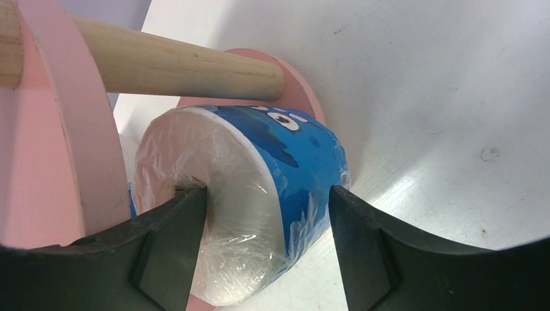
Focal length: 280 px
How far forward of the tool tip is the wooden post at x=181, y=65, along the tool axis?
1.8 in.
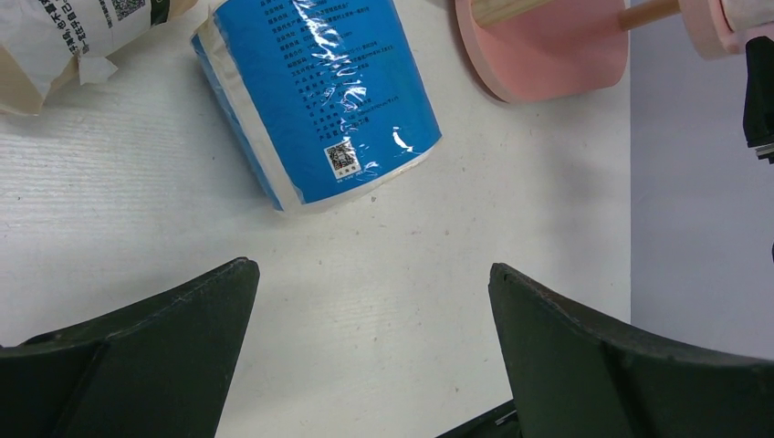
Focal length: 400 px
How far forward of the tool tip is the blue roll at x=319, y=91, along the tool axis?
3.0 in.
